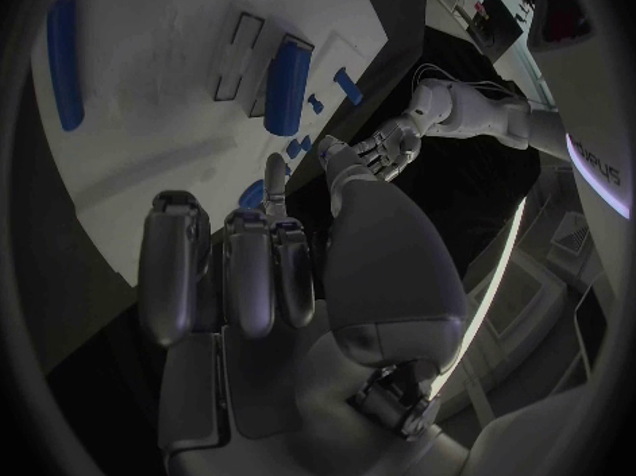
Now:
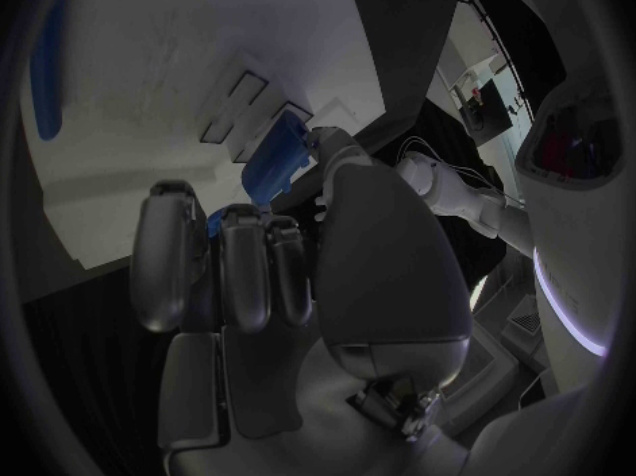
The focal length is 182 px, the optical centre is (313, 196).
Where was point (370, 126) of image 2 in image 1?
[376, 59]
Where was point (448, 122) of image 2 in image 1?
[458, 44]
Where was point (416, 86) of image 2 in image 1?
[409, 6]
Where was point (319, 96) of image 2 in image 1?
[316, 32]
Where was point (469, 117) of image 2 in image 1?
[478, 35]
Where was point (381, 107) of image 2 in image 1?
[382, 34]
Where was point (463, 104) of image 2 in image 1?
[469, 23]
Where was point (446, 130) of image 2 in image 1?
[456, 53]
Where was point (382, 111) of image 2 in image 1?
[385, 40]
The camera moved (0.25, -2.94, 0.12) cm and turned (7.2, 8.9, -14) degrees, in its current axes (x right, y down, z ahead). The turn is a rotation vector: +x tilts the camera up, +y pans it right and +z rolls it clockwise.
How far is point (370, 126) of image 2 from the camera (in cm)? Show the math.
In image 1: (376, 59)
Lens distortion: too large to triangulate
Estimated depth: about 33.5 cm
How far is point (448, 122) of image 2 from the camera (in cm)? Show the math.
In image 1: (458, 44)
Lens distortion: too large to triangulate
Estimated depth: about 111.7 cm
